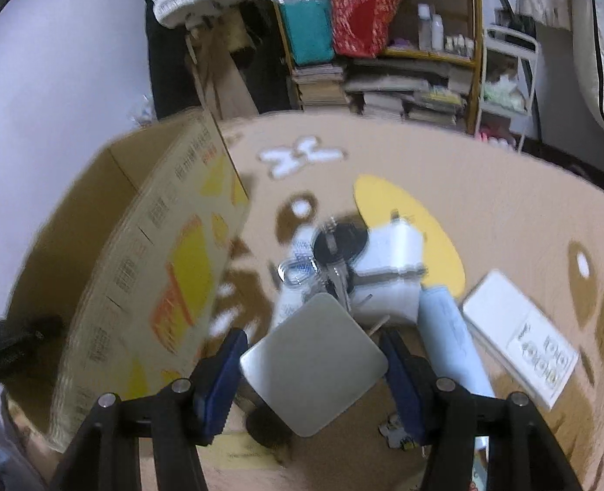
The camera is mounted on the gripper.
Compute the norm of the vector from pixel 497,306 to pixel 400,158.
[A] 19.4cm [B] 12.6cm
[A]
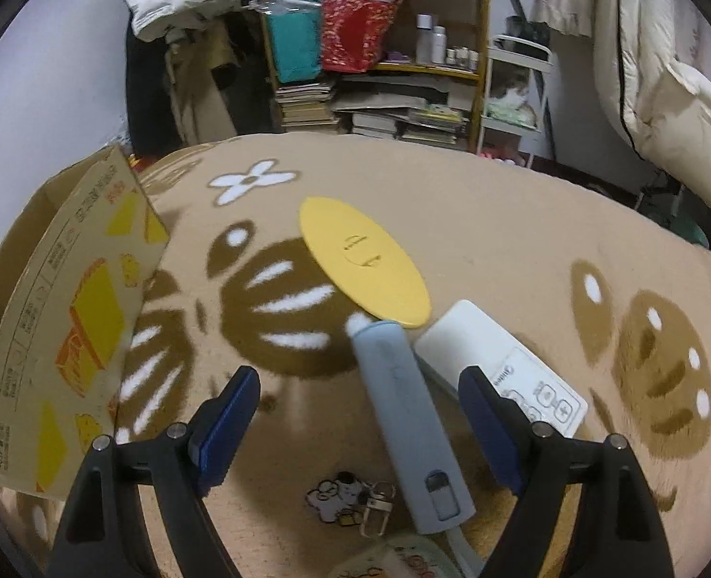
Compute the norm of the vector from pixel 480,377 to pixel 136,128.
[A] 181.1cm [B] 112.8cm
[B]
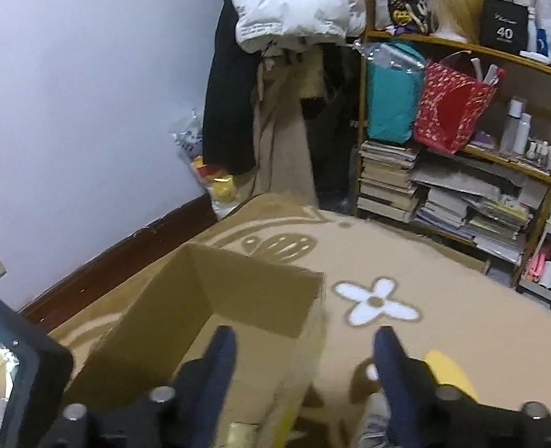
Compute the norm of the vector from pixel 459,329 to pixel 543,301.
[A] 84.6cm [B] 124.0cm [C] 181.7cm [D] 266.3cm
[A]
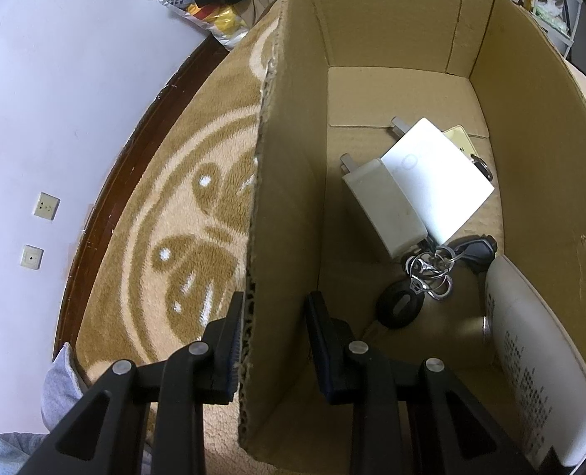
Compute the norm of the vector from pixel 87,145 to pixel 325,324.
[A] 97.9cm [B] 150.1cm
[A]
